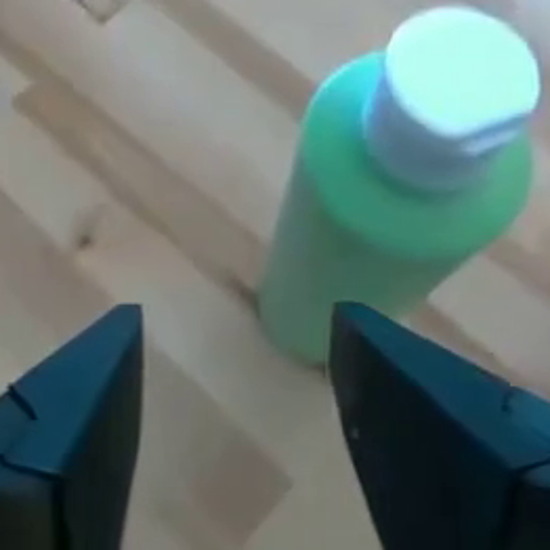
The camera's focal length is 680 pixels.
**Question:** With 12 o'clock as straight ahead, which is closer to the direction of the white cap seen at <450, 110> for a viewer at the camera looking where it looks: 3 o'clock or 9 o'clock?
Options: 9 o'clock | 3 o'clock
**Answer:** 3 o'clock

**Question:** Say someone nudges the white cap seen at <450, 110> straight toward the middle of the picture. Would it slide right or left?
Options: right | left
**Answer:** left

